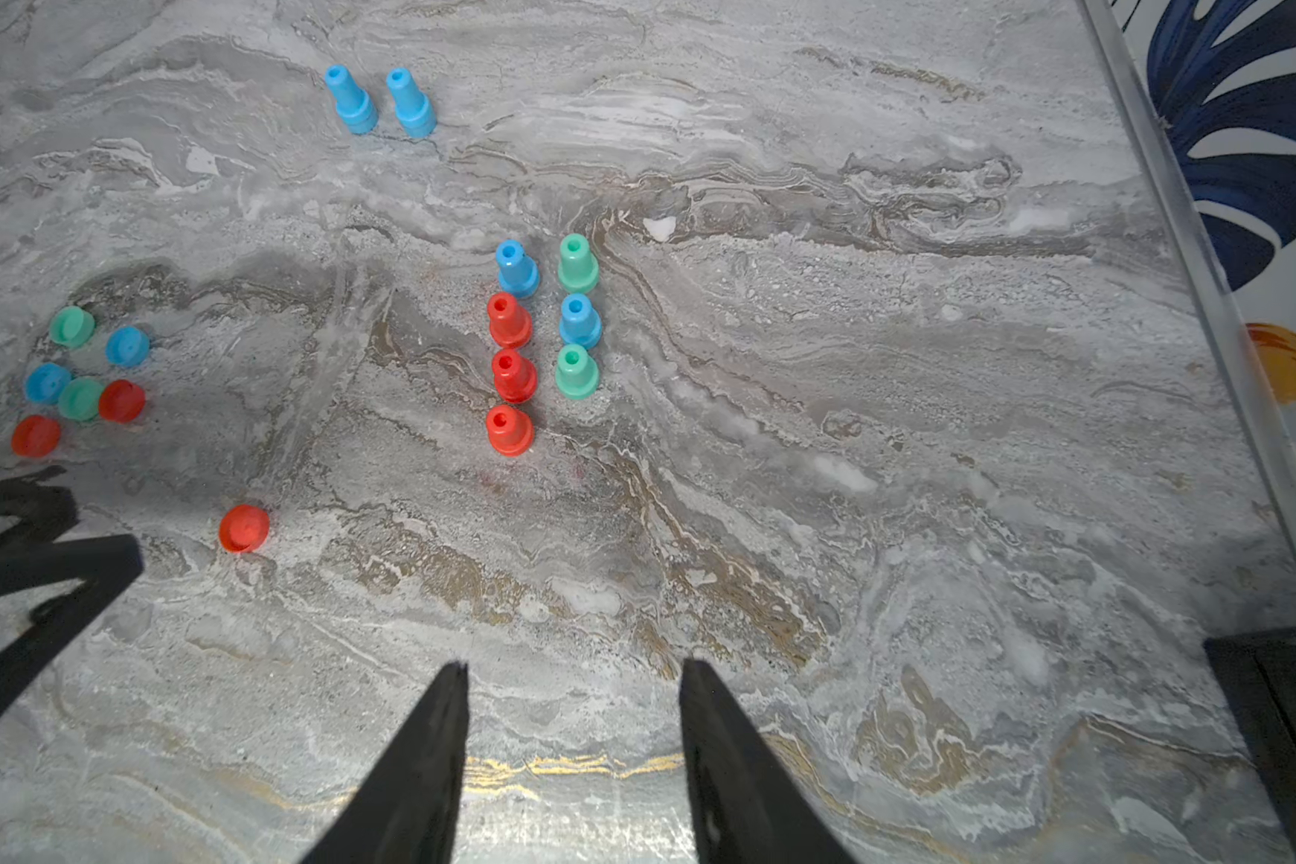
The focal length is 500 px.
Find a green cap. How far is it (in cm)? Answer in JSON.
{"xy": [578, 372], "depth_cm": 27.3}
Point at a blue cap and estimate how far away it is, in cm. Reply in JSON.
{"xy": [126, 350], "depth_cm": 34.0}
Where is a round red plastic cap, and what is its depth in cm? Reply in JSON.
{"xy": [245, 521], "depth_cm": 29.8}
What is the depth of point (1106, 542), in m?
0.255
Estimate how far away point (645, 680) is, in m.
0.259
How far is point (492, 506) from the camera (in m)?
0.292
